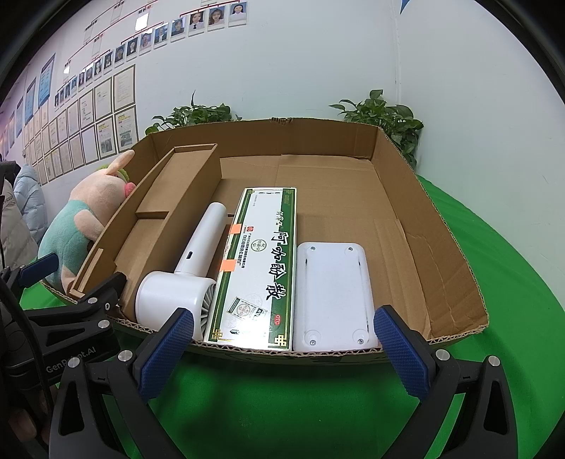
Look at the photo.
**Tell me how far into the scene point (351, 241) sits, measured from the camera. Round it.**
About 24 centimetres from the camera.

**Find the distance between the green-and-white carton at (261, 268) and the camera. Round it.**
Maybe 16 centimetres.

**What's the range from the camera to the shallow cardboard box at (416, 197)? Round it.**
Roughly 21 centimetres.

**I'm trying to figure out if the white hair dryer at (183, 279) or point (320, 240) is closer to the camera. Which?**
The white hair dryer at (183, 279) sits closer.

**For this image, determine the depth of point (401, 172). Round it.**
Point (401, 172) sits about 25 centimetres away.

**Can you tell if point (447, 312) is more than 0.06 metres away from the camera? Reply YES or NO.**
YES

